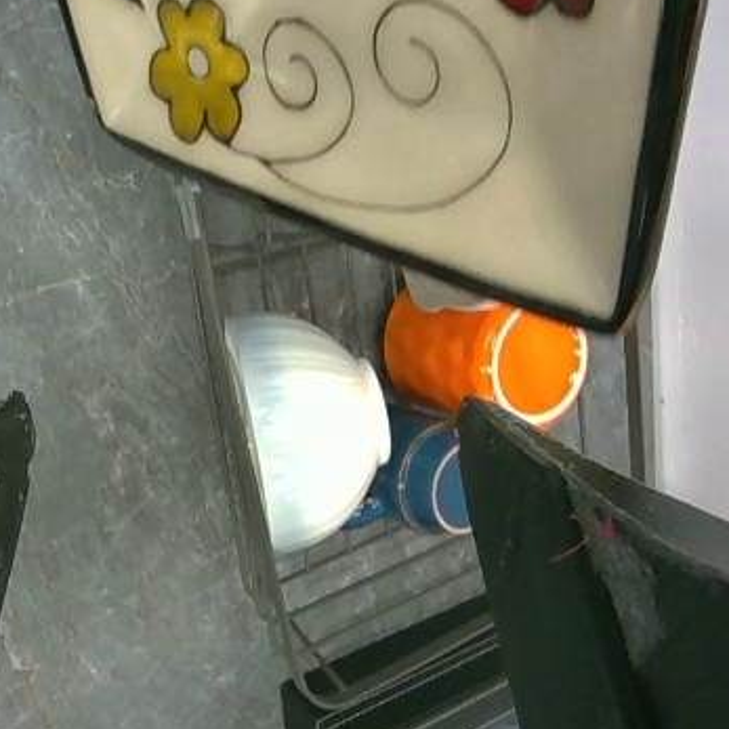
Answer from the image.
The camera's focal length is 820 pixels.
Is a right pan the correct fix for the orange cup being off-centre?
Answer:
Yes.
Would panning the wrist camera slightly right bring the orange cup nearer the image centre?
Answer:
Yes.
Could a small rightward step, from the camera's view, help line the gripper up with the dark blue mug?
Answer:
Yes.
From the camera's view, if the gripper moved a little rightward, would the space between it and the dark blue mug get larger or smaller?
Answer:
Smaller.
